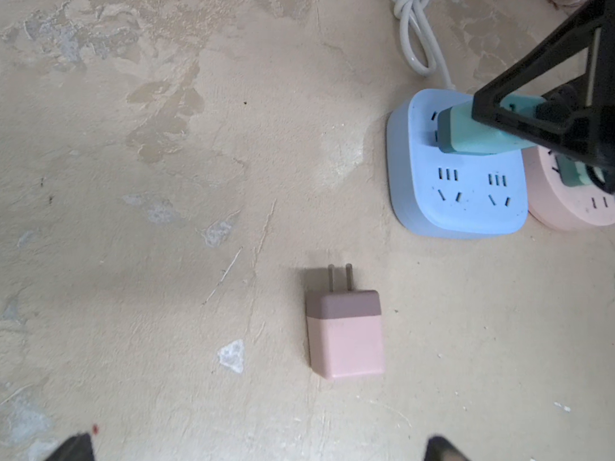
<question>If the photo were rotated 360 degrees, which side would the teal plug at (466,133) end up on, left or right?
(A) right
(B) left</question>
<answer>(A) right</answer>
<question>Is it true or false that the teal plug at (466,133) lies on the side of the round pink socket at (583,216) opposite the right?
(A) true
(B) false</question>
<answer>(A) true</answer>
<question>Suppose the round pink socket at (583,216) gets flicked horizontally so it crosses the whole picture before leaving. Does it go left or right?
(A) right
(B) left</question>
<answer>(B) left</answer>
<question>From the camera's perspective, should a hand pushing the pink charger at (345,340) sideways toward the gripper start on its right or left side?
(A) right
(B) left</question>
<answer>(A) right</answer>
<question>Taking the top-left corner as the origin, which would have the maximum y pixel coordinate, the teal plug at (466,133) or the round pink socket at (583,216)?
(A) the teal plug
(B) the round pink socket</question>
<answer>(B) the round pink socket</answer>
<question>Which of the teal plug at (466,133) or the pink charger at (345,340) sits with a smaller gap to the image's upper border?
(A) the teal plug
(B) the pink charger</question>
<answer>(A) the teal plug</answer>
